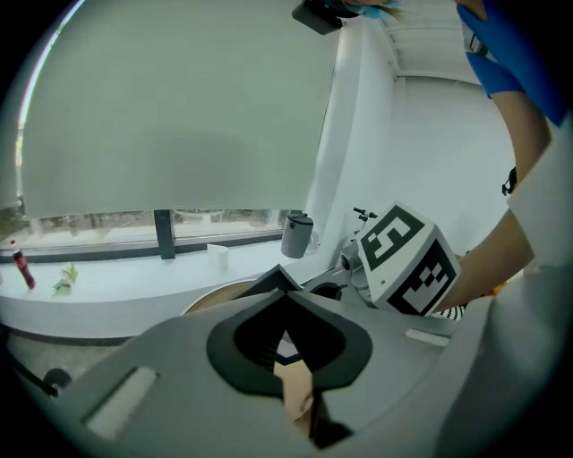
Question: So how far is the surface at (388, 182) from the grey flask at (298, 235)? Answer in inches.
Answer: 57.1 inches

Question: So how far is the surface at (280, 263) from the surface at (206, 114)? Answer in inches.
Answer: 36.2 inches

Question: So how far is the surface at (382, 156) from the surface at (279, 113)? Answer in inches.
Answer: 51.9 inches

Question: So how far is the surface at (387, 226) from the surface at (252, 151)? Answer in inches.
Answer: 29.5 inches

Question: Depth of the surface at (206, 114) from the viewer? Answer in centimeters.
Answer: 45.2 centimeters

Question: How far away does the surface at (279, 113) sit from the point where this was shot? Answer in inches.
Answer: 26.0 inches

